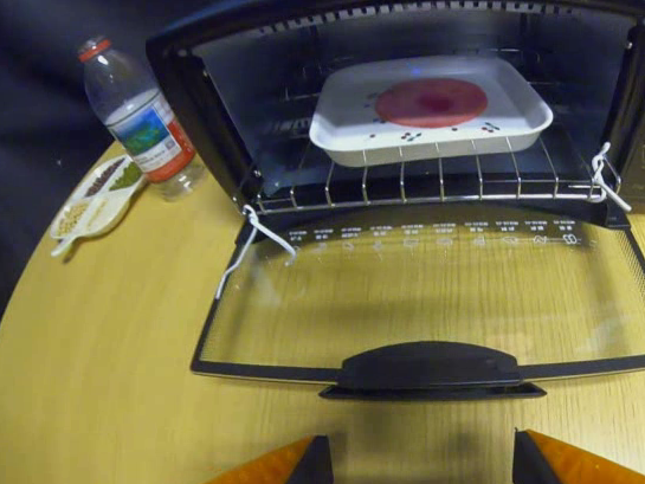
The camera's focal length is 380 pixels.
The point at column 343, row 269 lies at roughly 24 centimeters from the camera.
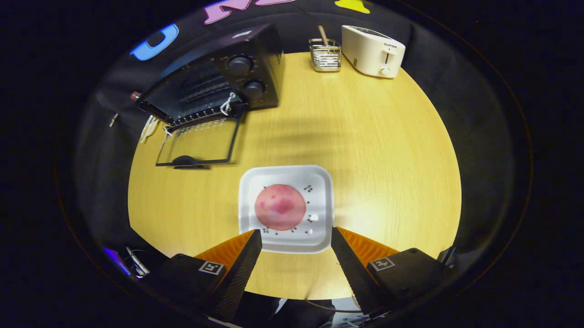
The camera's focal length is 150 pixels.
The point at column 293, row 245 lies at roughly 19 centimeters from the camera.
